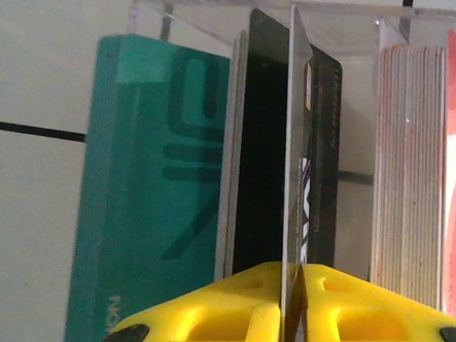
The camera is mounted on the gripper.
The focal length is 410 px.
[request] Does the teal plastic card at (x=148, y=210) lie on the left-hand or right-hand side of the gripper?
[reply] left
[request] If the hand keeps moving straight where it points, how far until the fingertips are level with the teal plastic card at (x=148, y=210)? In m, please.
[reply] 0.013
